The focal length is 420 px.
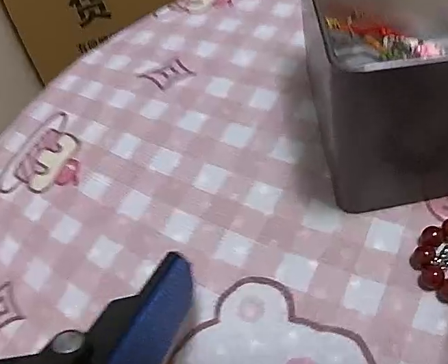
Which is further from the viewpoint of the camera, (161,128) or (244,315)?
(161,128)

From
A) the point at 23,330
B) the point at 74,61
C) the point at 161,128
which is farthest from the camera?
the point at 74,61

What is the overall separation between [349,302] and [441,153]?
5.7 centimetres

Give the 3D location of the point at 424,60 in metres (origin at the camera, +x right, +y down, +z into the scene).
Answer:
(0.049, -0.030, 0.093)

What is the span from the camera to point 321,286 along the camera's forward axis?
0.441 ft

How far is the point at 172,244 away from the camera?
157 millimetres

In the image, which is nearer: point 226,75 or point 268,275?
point 268,275

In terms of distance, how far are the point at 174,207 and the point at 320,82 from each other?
2.94 inches

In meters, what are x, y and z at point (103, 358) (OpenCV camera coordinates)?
(-0.026, 0.035, 0.077)

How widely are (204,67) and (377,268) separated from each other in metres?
0.135

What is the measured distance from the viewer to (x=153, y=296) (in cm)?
9.9

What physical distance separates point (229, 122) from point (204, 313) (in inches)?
3.37

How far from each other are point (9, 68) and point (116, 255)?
3.118ft

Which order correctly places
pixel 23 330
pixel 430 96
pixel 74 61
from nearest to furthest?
pixel 430 96
pixel 23 330
pixel 74 61

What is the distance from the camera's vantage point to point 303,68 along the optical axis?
199 millimetres

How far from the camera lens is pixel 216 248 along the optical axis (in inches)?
6.01

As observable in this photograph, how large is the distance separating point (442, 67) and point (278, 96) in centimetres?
10.2

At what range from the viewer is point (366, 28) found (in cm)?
18.4

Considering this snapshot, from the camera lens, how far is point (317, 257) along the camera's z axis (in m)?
0.141

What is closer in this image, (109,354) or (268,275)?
(109,354)

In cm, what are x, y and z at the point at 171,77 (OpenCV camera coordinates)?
(-2.8, -5.3, 21.5)

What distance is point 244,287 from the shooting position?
0.141 meters

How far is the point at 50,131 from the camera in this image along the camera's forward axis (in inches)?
8.40
